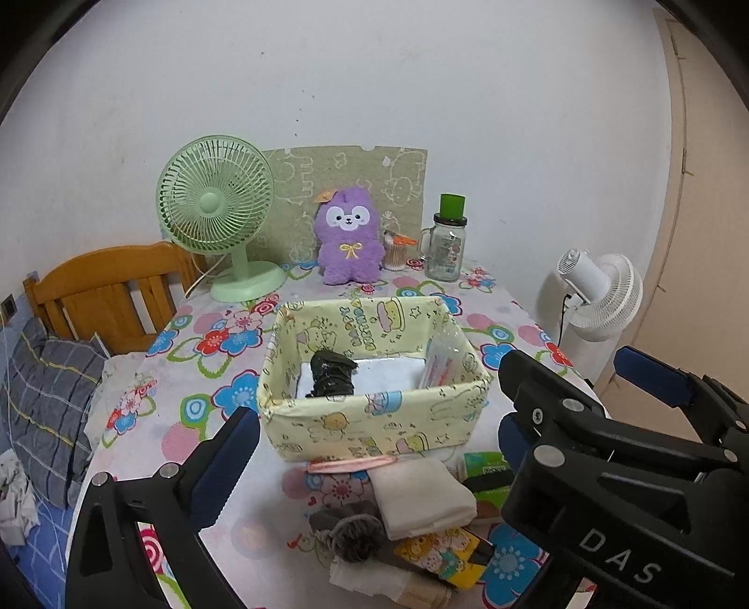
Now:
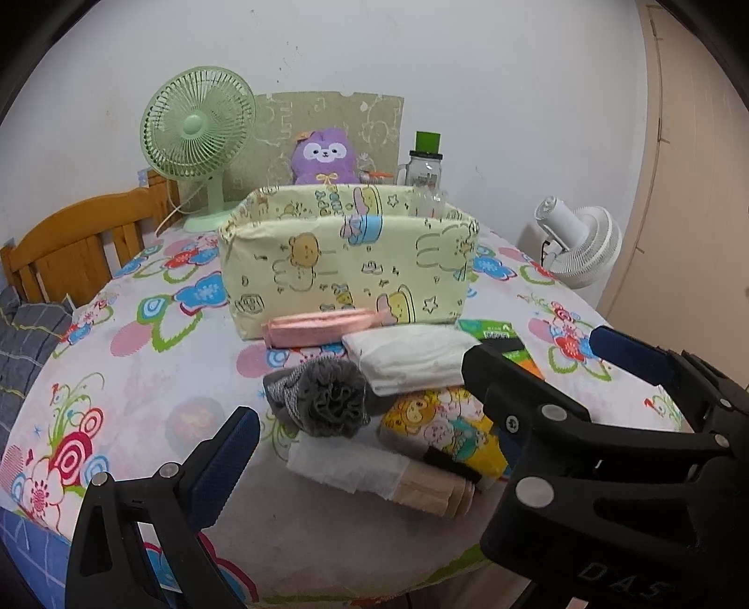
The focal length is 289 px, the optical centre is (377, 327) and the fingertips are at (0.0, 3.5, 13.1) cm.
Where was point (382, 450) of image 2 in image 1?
[393, 568]
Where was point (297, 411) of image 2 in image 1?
[335, 552]
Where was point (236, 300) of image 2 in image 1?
[278, 444]
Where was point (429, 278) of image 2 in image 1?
[441, 424]
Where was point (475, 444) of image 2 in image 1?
[455, 569]
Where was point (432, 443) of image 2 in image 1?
[426, 568]
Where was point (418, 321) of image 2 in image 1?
[431, 448]
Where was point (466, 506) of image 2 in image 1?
[444, 604]
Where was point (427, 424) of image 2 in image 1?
[424, 555]
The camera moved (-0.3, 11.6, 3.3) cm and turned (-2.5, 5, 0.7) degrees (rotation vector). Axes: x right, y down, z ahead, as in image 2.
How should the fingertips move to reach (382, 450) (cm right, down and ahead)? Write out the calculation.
Same point in image 1: (393, 568)
Lens distortion: too large to triangulate
Depth ≈ 14.1 cm
Right of the camera ≈ 0.3 cm
Down from the camera ≈ 6.4 cm
Offset = (right, down, depth) − fingertips = (0.3, 6.4, 14.1) − (0.0, 3.5, 13.1) = (0.3, 2.9, 1.0) cm
Between the fingers? no
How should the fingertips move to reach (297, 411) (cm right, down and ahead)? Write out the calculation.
Same point in image 1: (335, 552)
Lens distortion: too large to triangulate
Depth ≈ 13.2 cm
Right of the camera ≈ -3.9 cm
Down from the camera ≈ 4.1 cm
Offset = (right, down, depth) − fingertips = (-3.9, 4.1, 13.2) − (0.0, 3.5, 13.1) = (-3.9, 0.6, 0.1) cm
Between the fingers? maybe
